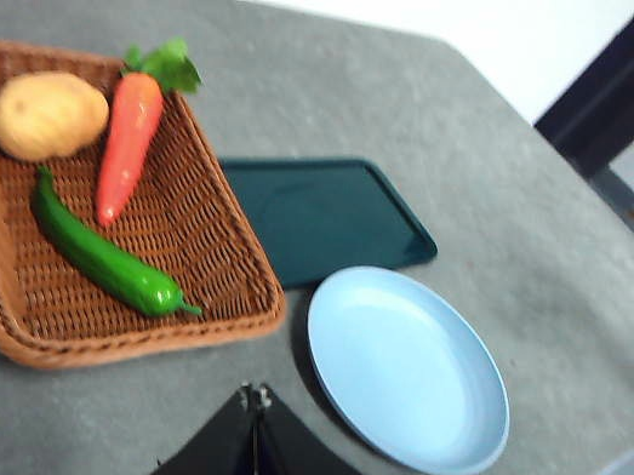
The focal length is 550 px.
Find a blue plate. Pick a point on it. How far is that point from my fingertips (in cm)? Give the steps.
Where the fingertips would meet: at (254, 402), depth ~ 13.3 cm
Blue plate: at (406, 367), depth ~ 49.6 cm
Ahead = object depth - fingertip depth = 49.6 - 13.3 = 36.3 cm
Right of the fingertips ~ 13.6 cm
Down from the fingertips ~ 4.2 cm
Total distance = sqrt(ahead**2 + right**2 + down**2) = sqrt(36.3**2 + 13.6**2 + 4.2**2) = 39.0 cm
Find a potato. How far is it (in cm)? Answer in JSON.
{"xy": [47, 115], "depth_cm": 40.4}
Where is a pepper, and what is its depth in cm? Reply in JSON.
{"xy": [103, 257], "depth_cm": 37.9}
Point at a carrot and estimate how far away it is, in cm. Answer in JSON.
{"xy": [126, 142], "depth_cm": 43.9}
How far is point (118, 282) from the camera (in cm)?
37.8
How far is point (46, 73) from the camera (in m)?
0.450
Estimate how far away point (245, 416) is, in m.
0.111
